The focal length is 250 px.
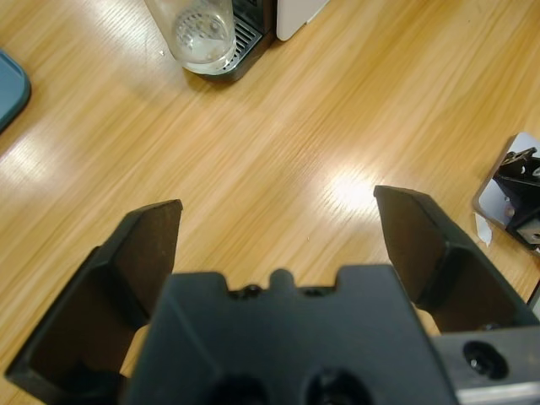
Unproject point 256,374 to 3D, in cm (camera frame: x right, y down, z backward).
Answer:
(-0.3, 2.5, -4.1)

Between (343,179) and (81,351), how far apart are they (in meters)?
0.250

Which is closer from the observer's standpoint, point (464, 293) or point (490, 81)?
point (464, 293)

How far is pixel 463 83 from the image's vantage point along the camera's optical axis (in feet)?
0.946

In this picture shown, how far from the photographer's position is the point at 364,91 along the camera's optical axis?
0.924 ft

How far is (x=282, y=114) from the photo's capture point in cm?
27.4

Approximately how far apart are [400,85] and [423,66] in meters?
0.040

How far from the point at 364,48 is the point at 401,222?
280 millimetres

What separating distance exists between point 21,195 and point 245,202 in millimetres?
230

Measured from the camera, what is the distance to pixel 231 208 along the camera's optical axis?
25.9cm

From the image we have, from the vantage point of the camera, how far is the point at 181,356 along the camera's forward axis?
44mm

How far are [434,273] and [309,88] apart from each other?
25.9 centimetres

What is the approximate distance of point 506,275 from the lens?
26.1 centimetres

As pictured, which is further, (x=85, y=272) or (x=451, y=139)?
(x=451, y=139)

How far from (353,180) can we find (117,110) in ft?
0.864

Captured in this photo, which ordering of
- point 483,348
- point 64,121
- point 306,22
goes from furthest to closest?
point 306,22 > point 64,121 > point 483,348

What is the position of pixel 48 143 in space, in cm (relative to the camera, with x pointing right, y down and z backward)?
(-23.9, -8.0, -25.9)

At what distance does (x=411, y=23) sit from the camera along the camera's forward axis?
0.296 m

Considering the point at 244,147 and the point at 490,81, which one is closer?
the point at 244,147

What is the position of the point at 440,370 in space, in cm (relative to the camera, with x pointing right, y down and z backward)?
(2.7, 2.5, -4.0)

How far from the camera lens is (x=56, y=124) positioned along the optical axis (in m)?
0.262

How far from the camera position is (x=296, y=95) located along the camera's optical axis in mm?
278

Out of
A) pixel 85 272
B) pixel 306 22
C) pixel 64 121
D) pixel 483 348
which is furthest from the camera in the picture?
pixel 306 22
